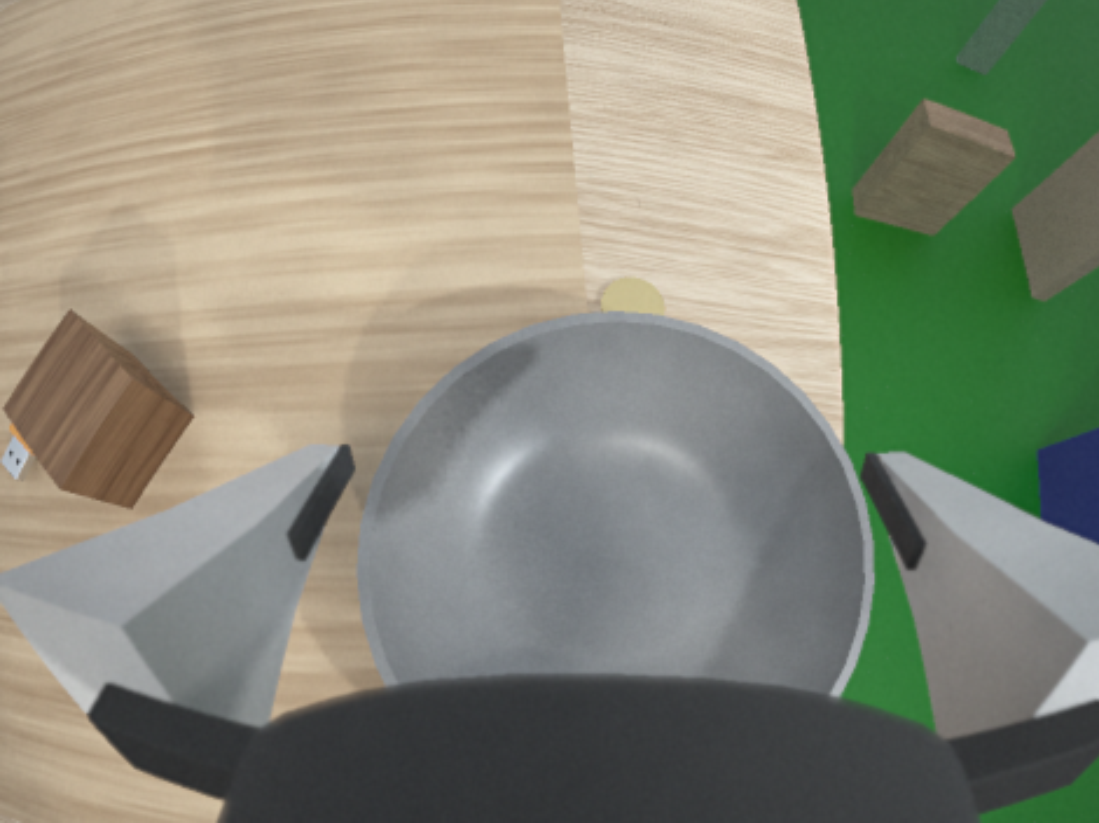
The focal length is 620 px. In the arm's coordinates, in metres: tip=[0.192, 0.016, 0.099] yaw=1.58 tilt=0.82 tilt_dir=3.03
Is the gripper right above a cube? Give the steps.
Cube: pixel (94, 415)
Spot straight below the gripper: (571, 512)
Offset right in the image ≈ -0.132 m
Offset up in the image ≈ 0.010 m
Image right, in the arm's axes = (cos(yaw), sin(yaw)) = (cos(1.58), sin(1.58)) = (-0.009, 1.000)
Image up, in the arm's axes = (-sin(yaw), cos(yaw)) = (-1.000, -0.009)
Move = offset right × image right + offset up × image up = -0.132 × (-0.009, 1.000) + 0.010 × (-1.000, -0.009) = (-0.009, -0.132) m
Goal = tip + move = (0.192, 0.016) + (-0.009, -0.132) = (0.183, -0.116) m
Distance to move = √((-0.009)² + (-0.132)²) = 0.132 m
Lined up (within 0.02 m)? 0.132 ≥ 0.02, so no
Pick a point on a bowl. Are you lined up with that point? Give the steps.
Bowl: pixel (616, 515)
Spot straight below the gripper: (571, 512)
Offset right in the image ≈ 0.013 m
Offset up in the image ≈ 0.000 m
Image right, in the arm's axes = (cos(yaw), sin(yaw)) = (cos(1.58), sin(1.58)) = (-0.009, 1.000)
Image up, in the arm's axes = (-sin(yaw), cos(yaw)) = (-1.000, -0.009)
Move = offset right × image right + offset up × image up = 0.013 × (-0.009, 1.000) + 0.000 × (-1.000, -0.009) = (0.000, 0.013) m
Goal = tip + move = (0.192, 0.016) + (0.000, 0.013) = (0.192, 0.029) m
Distance to move = √(0.000² + 0.013²) = 0.013 m
Lined up (within 0.02 m)? 0.013 < 0.02, so yes
